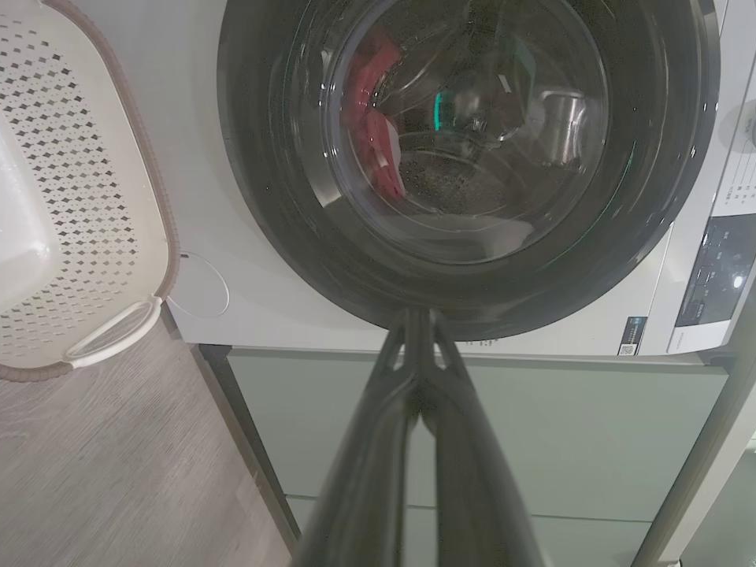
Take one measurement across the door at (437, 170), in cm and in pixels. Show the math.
Real span ≈ 50.8 cm
Edges: (234, 170), (698, 170)
Apparent span = 698 − 234 = 464 px
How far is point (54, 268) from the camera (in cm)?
44.7
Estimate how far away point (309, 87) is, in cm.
42.0
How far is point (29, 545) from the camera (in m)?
0.419
